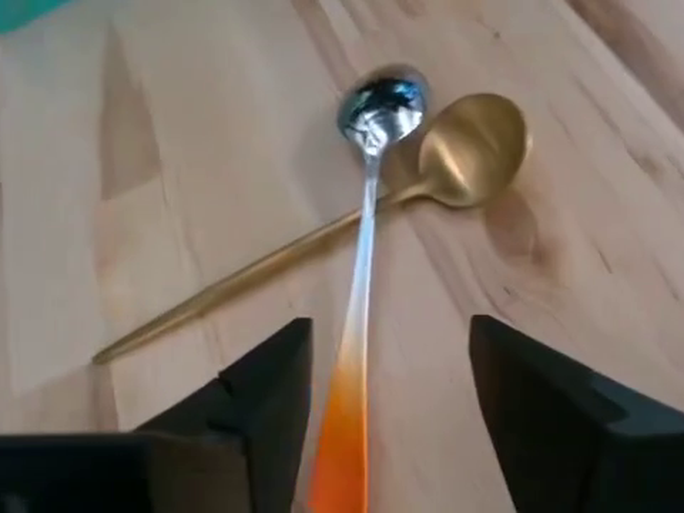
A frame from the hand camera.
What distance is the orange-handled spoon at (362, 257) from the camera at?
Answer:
about 163 mm
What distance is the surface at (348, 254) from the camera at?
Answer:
about 168 mm
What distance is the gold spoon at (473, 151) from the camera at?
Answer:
about 159 mm
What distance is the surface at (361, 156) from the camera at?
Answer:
about 182 mm
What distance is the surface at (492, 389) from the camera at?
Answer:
about 90 mm
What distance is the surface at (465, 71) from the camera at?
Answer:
about 184 mm
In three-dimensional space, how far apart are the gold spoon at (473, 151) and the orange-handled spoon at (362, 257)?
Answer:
about 53 mm
